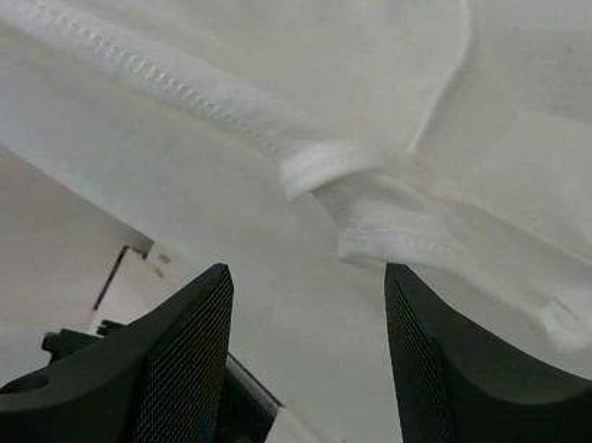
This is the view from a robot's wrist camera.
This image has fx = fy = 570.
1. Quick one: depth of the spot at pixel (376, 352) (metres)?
The depth is 0.408 m.
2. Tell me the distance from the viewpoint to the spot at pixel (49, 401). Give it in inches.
Close to 2.6 in.
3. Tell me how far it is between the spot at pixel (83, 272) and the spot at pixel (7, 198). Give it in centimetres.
Close to 13.2 cm.
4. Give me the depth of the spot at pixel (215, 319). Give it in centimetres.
Depth: 13.0 cm.
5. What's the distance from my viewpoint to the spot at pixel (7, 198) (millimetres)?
Roughly 673 mm from the viewpoint.
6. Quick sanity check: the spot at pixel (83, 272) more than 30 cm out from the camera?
Yep.
